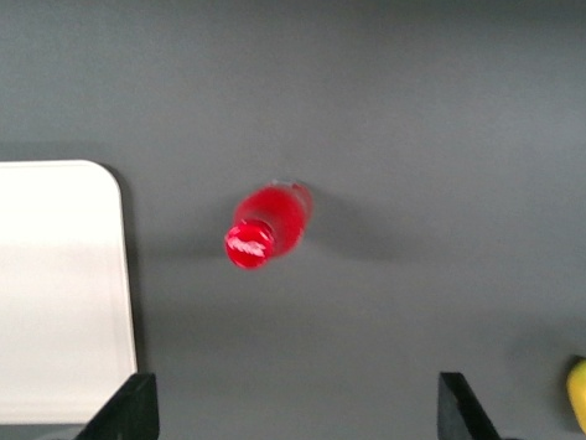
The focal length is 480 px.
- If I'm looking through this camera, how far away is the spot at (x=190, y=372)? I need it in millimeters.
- 491 mm
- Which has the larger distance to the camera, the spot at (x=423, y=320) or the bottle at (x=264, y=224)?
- The spot at (x=423, y=320)
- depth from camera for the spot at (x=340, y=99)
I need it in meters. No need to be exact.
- 0.44 m
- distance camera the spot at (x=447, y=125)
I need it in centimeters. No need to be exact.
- 43 cm
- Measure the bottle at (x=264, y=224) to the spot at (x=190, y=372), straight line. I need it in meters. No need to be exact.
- 0.26 m
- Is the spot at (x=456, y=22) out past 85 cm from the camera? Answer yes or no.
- No
